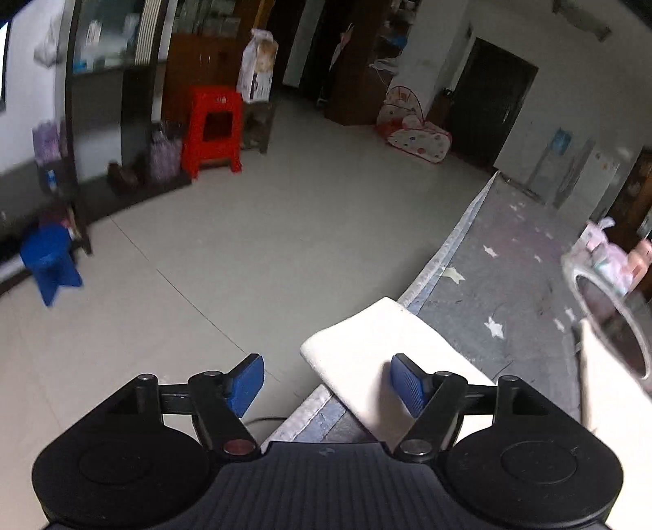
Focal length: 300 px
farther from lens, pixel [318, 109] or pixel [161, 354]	Pixel [318, 109]
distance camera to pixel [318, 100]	3.59 m
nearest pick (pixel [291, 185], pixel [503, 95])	Pixel [291, 185]
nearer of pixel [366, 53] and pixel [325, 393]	Pixel [325, 393]
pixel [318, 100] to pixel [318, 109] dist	0.19 m
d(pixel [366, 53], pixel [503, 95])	2.28 m
